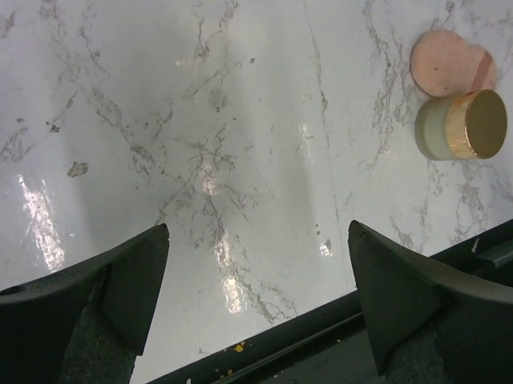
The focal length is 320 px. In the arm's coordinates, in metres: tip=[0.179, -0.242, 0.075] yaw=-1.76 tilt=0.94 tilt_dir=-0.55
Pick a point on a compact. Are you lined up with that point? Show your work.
Compact: at (465, 126)
Spot straight below the gripper: (216, 219)
Gap right in the picture ≈ 0.183 m
Gap up in the picture ≈ 0.067 m
Picture right, in the arm's axes = (cos(yaw), sin(yaw)) = (cos(-1.76), sin(-1.76)) = (-0.188, -0.982)
Picture up, in the arm's axes = (-sin(yaw), cos(yaw)) = (0.982, -0.188)
Move = gap right × picture right + gap up × picture up = 0.183 × (-0.188, -0.982) + 0.067 × (0.982, -0.188) = (0.031, -0.192) m
Goal = tip + move = (0.179, -0.242) + (0.031, -0.192) = (0.210, -0.434) m
Distance to move = √(0.031² + (-0.192)²) = 0.194 m
Lined up (within 0.02 m)? 0.194 ≥ 0.02, so no
